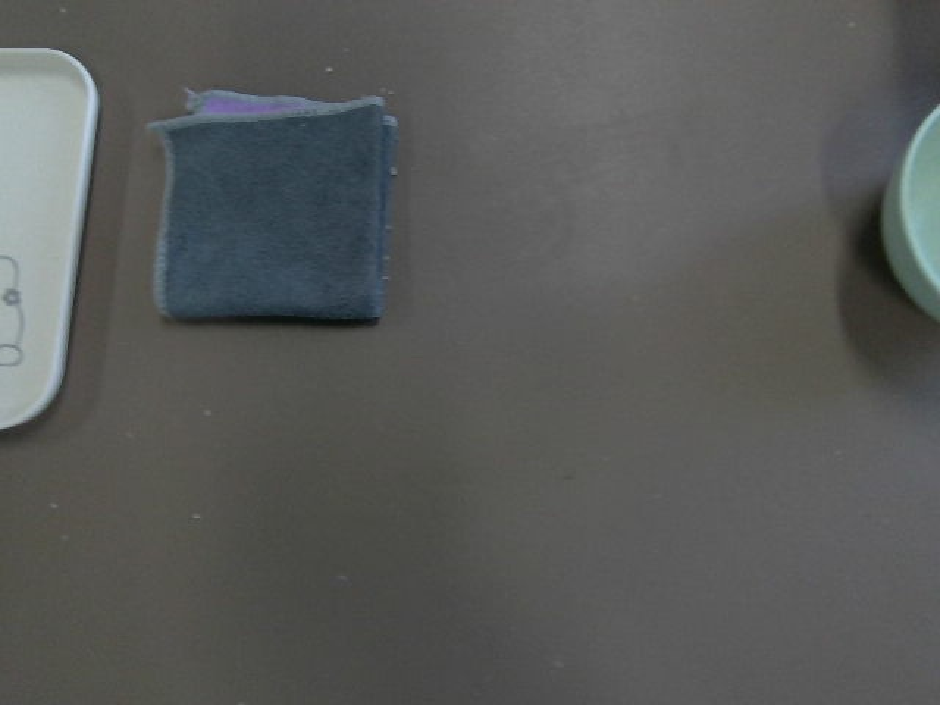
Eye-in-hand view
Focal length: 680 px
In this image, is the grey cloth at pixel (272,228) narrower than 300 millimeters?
Yes.
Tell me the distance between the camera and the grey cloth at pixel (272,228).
Around 375 millimeters.
